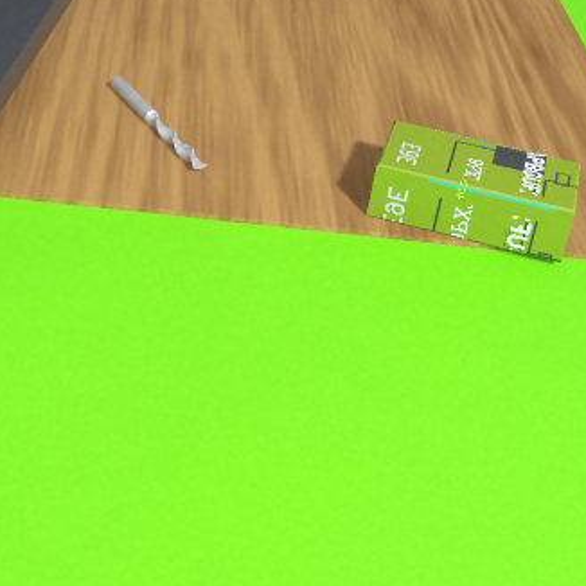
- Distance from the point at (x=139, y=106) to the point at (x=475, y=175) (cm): 12.8 cm
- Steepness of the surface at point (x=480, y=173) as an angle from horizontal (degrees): 0°
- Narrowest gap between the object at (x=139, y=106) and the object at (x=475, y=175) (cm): 5.8 cm
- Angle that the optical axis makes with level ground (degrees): 33°
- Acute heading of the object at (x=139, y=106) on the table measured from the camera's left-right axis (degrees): 59°
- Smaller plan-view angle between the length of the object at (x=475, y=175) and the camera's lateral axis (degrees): 13°
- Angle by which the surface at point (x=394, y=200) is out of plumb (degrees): 0°
